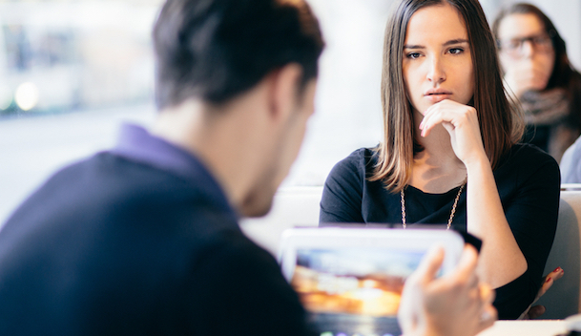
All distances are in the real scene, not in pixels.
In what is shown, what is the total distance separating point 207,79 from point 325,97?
4.05m

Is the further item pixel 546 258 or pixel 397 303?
pixel 546 258

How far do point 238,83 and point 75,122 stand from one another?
404 centimetres

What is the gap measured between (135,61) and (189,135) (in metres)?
3.12

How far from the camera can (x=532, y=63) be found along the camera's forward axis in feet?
8.08

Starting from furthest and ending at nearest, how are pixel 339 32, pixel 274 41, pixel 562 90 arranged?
pixel 339 32, pixel 562 90, pixel 274 41

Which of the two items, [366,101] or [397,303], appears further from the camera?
[366,101]

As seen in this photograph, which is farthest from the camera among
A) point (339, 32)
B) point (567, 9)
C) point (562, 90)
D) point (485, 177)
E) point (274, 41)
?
point (339, 32)

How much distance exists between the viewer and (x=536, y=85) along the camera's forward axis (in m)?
2.48

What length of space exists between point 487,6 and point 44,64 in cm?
331

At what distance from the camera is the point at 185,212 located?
47 cm

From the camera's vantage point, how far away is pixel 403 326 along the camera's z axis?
573 millimetres

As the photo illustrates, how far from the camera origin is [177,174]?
20.1 inches

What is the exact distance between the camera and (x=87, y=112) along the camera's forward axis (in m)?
4.22

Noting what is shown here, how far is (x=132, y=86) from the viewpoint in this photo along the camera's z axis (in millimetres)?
3504

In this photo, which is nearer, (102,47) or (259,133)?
(259,133)

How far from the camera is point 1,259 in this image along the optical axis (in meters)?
0.51

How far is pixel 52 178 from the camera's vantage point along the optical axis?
561 millimetres

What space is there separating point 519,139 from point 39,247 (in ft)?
3.89

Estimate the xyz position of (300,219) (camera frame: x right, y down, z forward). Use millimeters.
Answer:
(29, 140, 1604)

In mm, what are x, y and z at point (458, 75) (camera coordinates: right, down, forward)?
(374, -205, 1295)

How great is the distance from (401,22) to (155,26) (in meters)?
0.84

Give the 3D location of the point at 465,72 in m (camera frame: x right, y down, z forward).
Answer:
(0.39, -0.21, 1.30)
